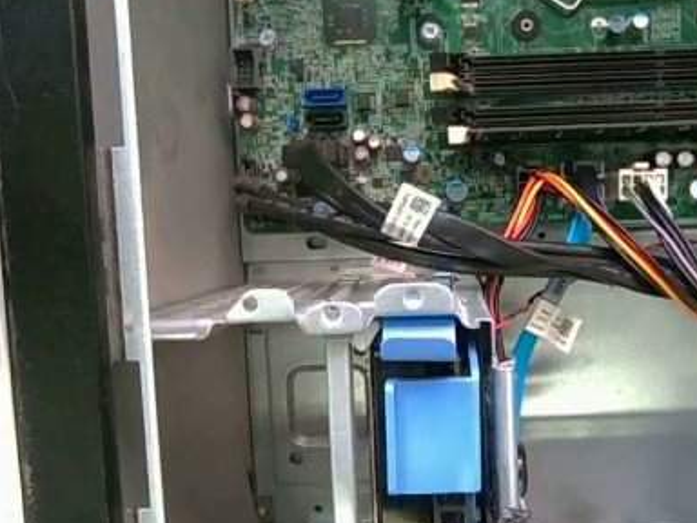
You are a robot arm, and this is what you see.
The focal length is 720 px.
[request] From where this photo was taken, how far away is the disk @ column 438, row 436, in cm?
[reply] 16 cm
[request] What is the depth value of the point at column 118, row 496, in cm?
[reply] 15 cm
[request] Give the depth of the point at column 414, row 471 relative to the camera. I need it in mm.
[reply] 159 mm
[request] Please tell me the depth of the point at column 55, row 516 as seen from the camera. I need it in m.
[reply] 0.15 m
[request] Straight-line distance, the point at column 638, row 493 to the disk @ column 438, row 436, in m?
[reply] 0.19 m
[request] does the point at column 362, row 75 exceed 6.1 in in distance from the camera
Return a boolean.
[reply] true
